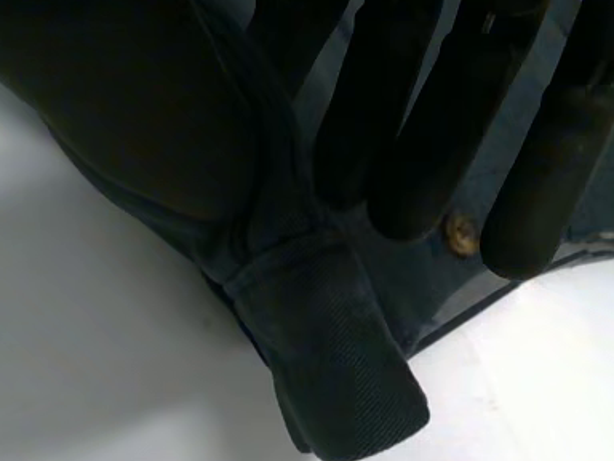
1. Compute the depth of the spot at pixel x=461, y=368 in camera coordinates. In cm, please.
21.9 centimeters
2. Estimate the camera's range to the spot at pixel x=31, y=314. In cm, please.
13.9 centimeters
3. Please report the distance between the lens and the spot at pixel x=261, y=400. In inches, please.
6.4 inches
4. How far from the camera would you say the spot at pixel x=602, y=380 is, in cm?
27.4 centimeters
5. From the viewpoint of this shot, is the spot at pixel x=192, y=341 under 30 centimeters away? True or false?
true
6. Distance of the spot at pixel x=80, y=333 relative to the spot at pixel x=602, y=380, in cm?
22.9 centimeters
